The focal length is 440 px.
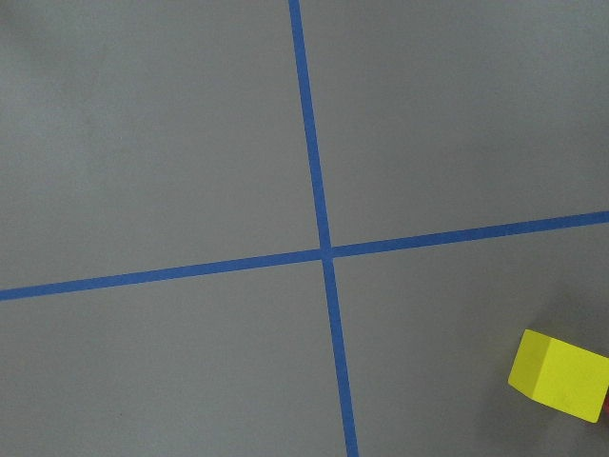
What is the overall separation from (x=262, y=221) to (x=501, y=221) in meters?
0.21

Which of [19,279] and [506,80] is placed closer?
[506,80]

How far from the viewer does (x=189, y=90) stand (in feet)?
1.39

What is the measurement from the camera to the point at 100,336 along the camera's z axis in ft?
1.36

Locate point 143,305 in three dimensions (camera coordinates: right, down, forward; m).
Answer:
(-0.151, 0.070, 0.413)

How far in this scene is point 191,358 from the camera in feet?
1.33

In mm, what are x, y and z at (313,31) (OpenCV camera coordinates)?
(9, -188, 418)

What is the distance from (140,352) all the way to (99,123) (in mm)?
224

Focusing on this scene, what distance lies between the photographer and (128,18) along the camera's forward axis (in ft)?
1.43

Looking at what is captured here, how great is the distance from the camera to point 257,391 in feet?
1.31

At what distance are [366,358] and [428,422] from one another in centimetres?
7.5

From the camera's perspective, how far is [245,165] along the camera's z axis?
414 millimetres

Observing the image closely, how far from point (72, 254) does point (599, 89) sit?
1.666ft

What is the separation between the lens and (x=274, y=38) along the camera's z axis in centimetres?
42.1

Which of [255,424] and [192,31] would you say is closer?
[255,424]

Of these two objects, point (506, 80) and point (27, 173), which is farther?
point (27, 173)

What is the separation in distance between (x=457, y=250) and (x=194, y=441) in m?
0.29

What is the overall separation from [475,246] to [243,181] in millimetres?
218

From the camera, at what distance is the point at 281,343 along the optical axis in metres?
0.40

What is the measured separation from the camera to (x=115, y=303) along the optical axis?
16.37 inches

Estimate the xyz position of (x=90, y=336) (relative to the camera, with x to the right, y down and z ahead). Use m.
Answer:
(-0.201, 0.100, 0.416)
